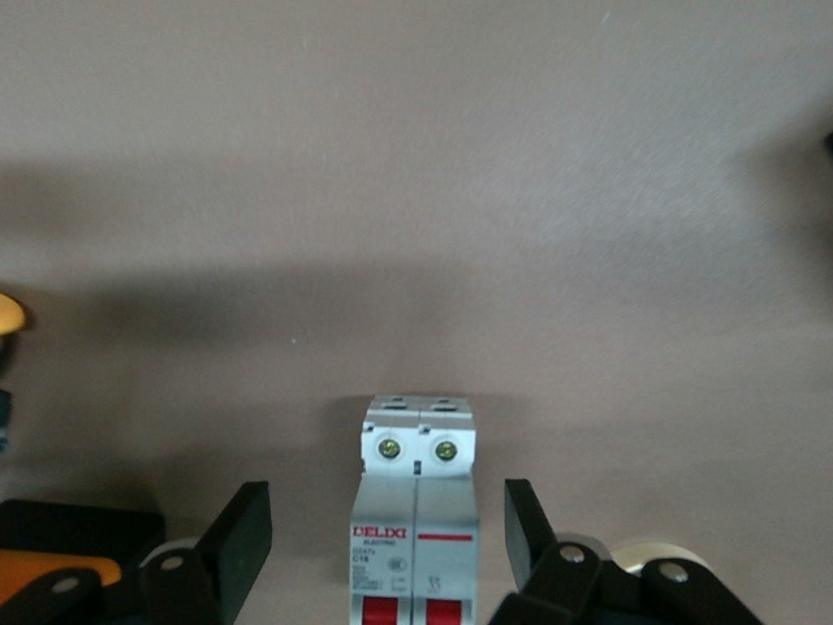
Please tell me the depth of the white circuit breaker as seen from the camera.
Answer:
5.4 inches.
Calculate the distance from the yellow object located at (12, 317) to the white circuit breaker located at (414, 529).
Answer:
6.7 inches.
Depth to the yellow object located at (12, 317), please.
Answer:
7.4 inches.
